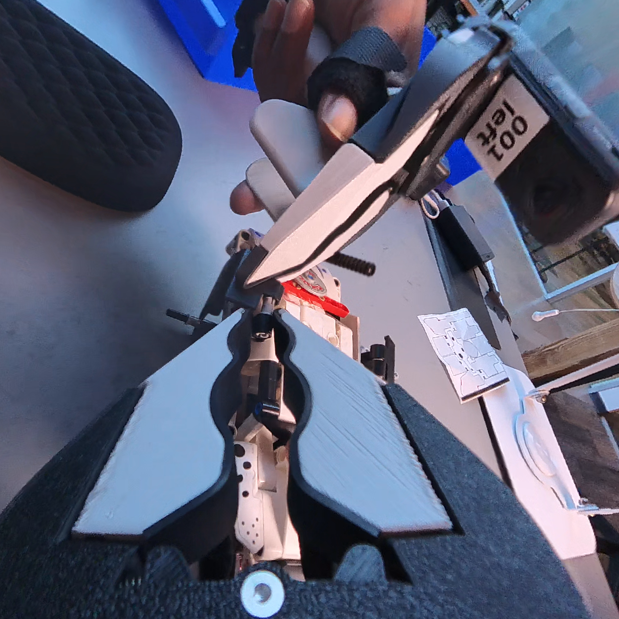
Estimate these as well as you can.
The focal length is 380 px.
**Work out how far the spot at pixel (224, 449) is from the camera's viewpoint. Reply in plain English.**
The depth is 0.07 m.

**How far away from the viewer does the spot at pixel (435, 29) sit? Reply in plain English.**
Somewhere near 3.86 m.

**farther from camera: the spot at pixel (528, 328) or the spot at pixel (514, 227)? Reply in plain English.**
The spot at pixel (514, 227) is more distant.

